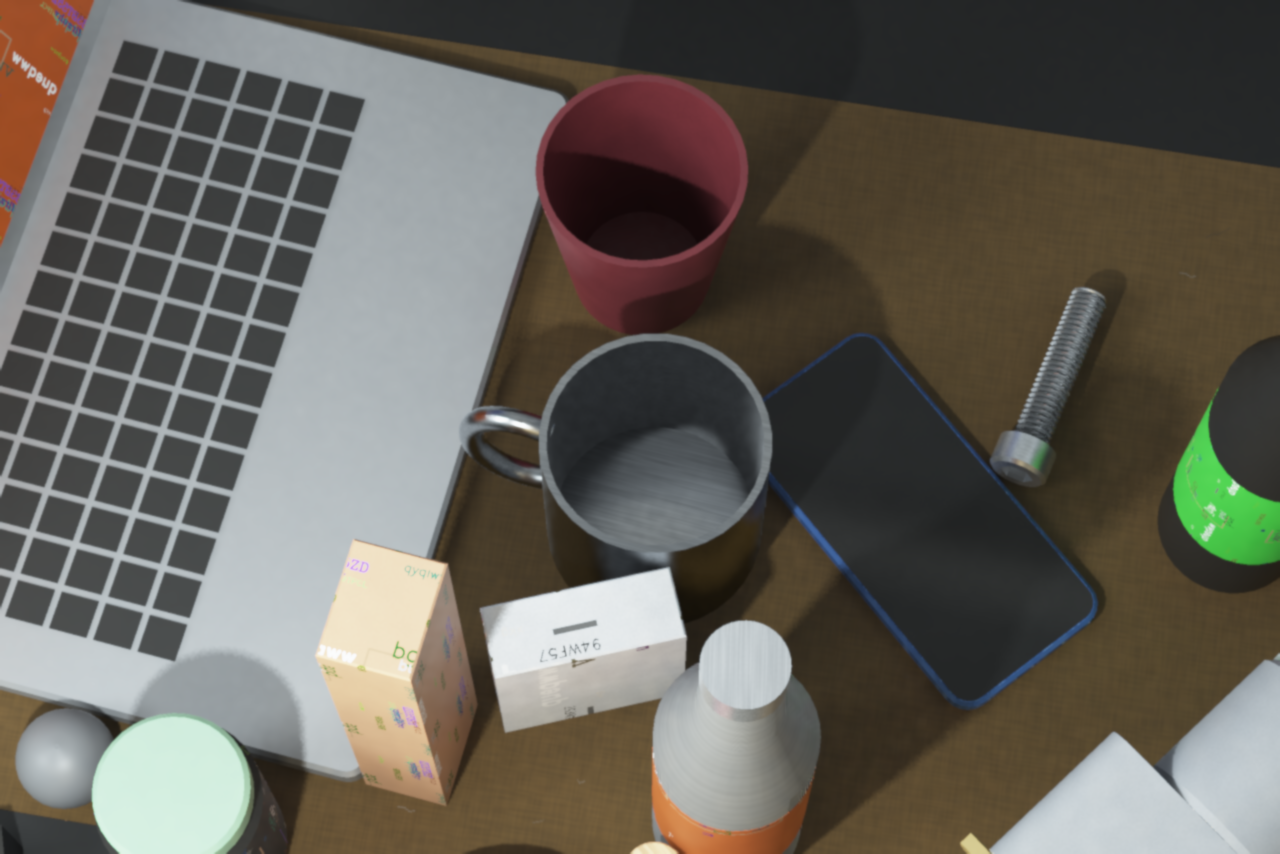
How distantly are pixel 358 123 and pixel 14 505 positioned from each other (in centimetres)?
22.3

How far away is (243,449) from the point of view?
47.23 inches

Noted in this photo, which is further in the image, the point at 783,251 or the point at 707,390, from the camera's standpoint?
the point at 783,251

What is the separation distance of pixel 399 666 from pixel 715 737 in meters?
0.11

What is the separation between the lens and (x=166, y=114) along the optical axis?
1252 mm

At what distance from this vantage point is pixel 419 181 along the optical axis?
48.90 inches

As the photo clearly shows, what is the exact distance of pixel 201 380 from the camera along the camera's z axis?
1.21 metres

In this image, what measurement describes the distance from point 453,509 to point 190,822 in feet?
0.68

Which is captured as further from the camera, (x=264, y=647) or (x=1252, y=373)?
(x=264, y=647)

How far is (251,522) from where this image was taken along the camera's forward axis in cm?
118.8

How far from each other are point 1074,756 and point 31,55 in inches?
20.88

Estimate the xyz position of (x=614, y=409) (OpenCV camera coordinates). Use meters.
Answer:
(-0.010, -0.007, 1.182)

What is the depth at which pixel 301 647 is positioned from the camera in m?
1.17

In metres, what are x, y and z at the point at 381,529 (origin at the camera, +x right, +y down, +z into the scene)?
(-0.107, 0.042, 1.187)

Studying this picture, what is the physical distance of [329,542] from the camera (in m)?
1.19

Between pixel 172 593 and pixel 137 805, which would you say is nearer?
pixel 137 805

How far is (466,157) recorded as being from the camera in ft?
4.09

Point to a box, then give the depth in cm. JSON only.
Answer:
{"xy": [399, 670], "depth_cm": 98.0}
